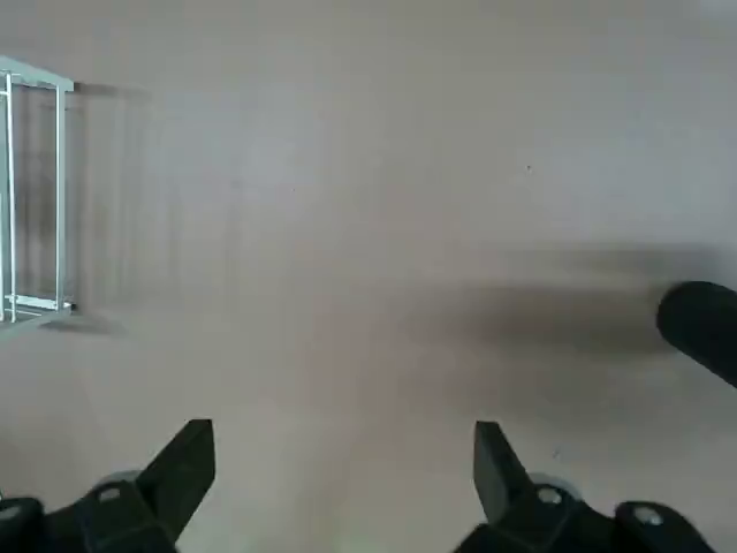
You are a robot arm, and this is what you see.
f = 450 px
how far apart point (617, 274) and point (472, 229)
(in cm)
19.9 cm
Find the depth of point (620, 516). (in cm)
9.3 cm
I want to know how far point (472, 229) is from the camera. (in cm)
58.0 cm
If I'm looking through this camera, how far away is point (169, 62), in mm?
562 mm
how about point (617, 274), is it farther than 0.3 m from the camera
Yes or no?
Yes
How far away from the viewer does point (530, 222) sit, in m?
0.574 m
